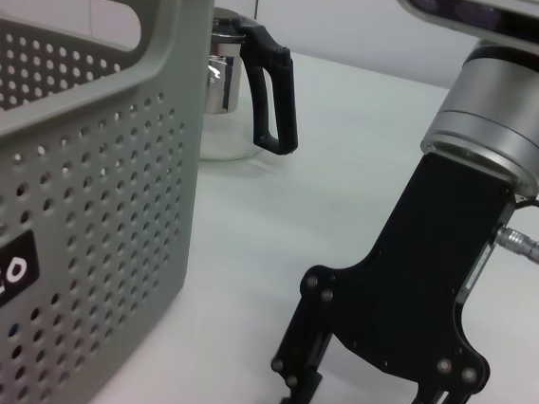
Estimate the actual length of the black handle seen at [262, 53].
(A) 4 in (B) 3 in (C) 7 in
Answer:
(A) 4 in
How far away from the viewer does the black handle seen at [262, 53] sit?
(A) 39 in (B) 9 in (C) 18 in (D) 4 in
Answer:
(C) 18 in
